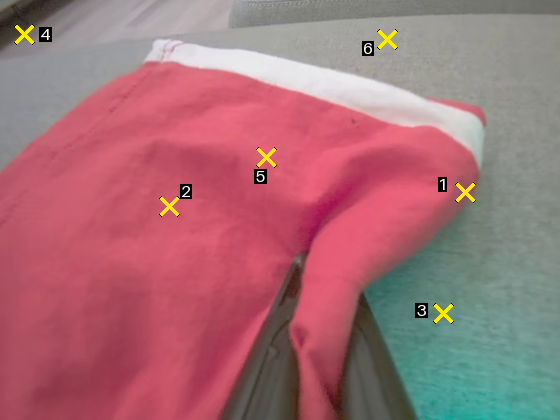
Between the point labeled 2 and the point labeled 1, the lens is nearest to the point labeled 1.
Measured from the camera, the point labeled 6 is 204mm away.
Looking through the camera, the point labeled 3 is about 84mm away.
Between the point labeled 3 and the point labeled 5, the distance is 76mm.
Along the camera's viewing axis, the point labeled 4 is 1893mm out.
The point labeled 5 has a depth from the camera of 106mm.
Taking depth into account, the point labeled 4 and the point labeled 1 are 2552mm apart.
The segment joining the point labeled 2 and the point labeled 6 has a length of 186mm.
